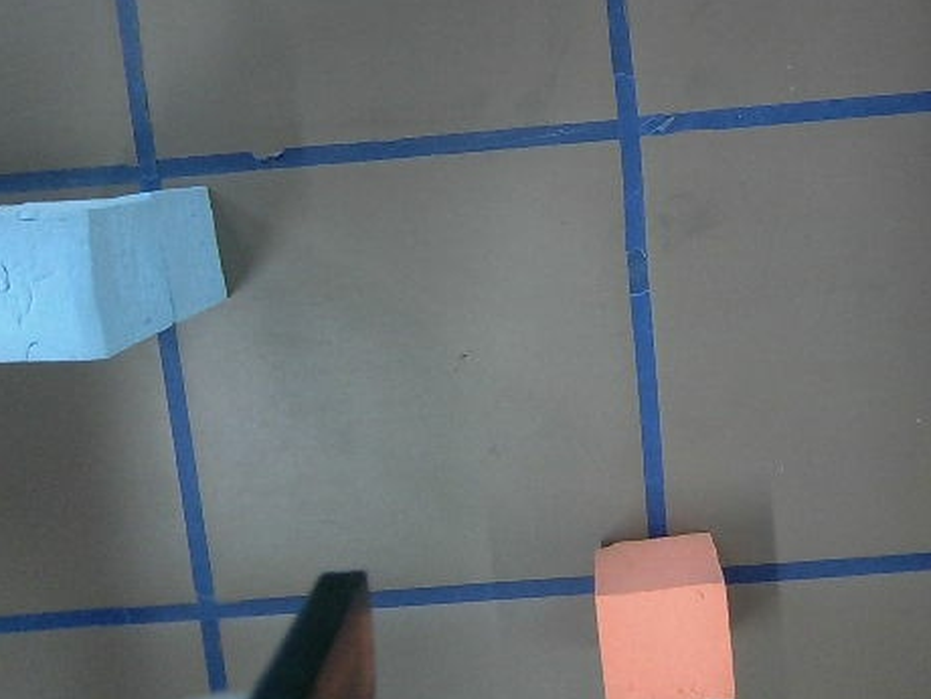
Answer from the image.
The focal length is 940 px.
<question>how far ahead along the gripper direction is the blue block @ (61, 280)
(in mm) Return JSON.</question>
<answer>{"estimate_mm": 208}</answer>
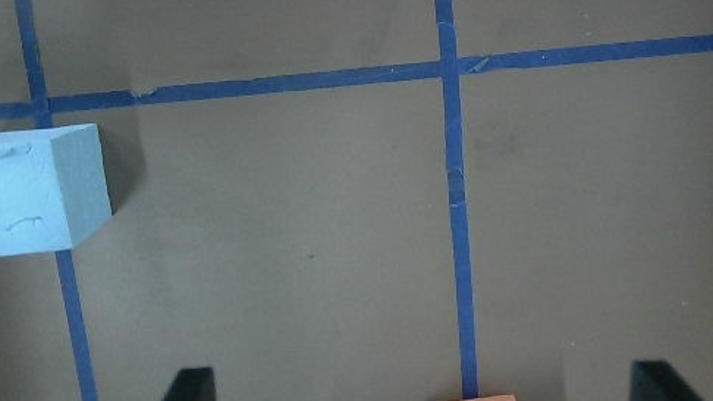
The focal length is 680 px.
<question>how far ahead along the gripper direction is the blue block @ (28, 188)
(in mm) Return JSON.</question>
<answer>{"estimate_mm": 192}</answer>
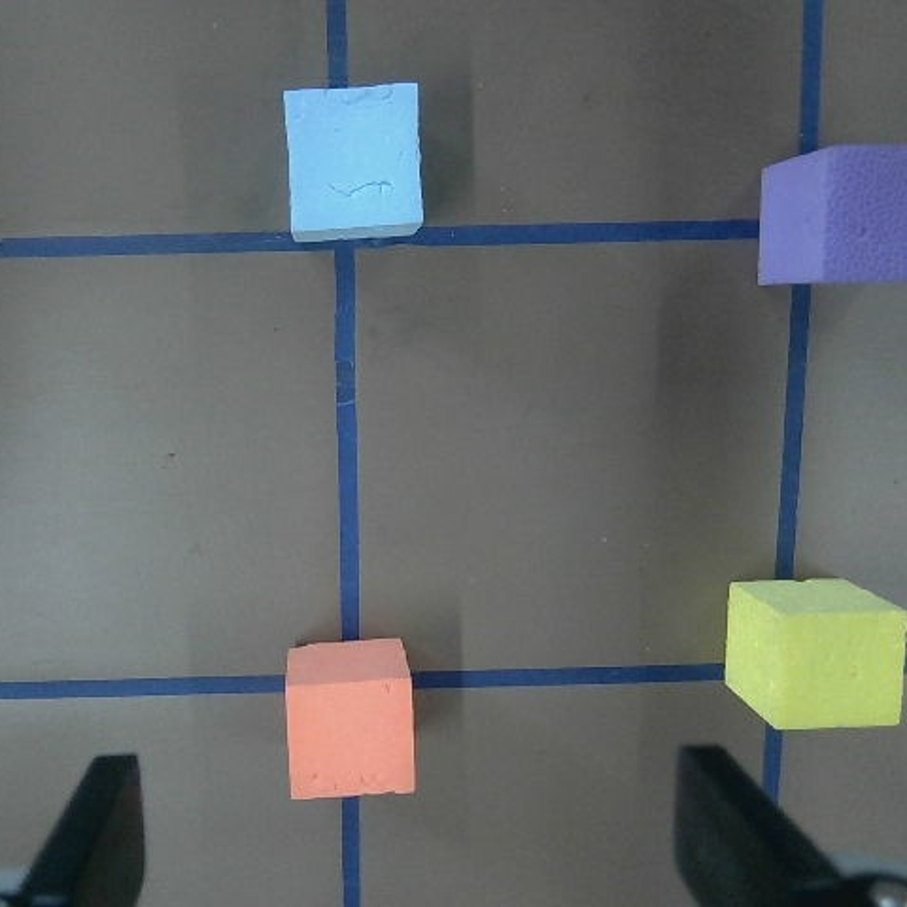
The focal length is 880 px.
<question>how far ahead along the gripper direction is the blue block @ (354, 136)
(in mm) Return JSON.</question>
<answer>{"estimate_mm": 244}</answer>
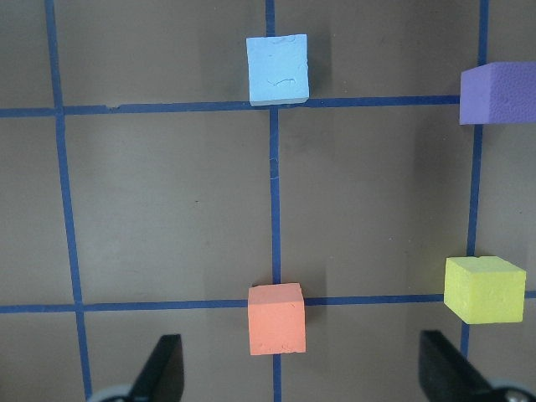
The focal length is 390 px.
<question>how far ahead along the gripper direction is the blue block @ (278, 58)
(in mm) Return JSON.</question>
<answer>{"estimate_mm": 238}</answer>
